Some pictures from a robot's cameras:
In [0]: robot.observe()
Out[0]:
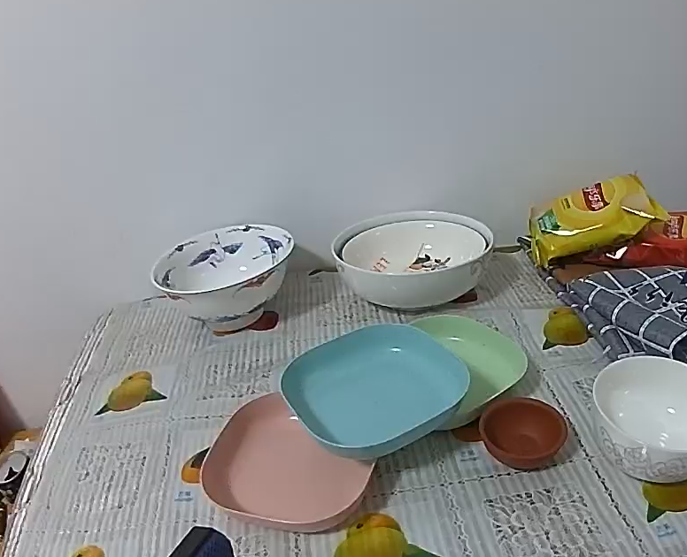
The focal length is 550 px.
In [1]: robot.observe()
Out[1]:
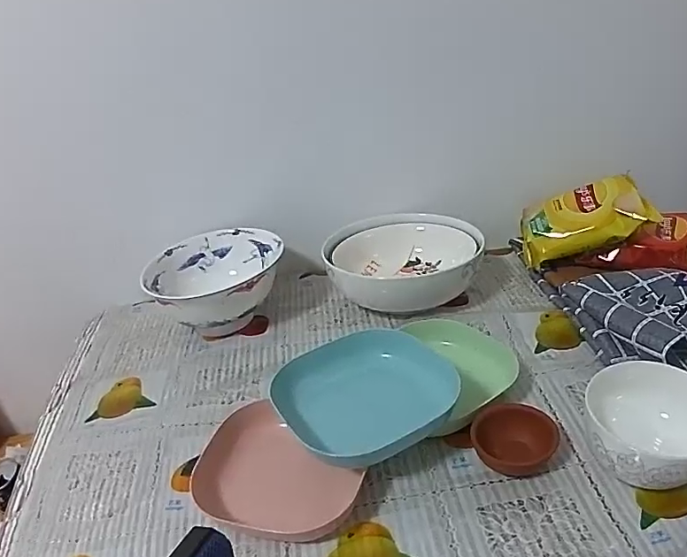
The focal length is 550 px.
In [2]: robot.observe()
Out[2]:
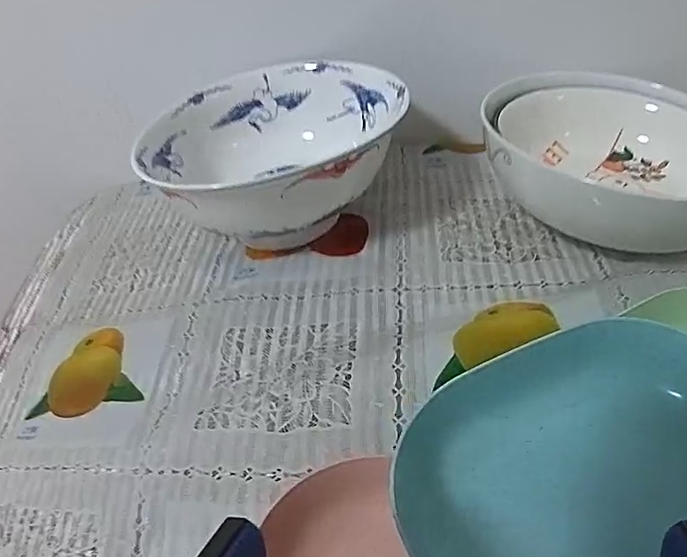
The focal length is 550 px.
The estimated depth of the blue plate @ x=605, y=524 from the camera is 154 mm.
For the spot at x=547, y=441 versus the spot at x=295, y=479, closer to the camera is the spot at x=547, y=441.
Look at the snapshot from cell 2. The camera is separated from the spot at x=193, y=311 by 325 mm.
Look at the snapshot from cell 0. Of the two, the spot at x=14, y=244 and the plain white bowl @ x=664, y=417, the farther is the spot at x=14, y=244.
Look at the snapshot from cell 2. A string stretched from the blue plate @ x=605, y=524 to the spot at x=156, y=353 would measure 253 mm.
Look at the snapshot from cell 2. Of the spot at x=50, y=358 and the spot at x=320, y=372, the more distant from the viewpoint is the spot at x=50, y=358.
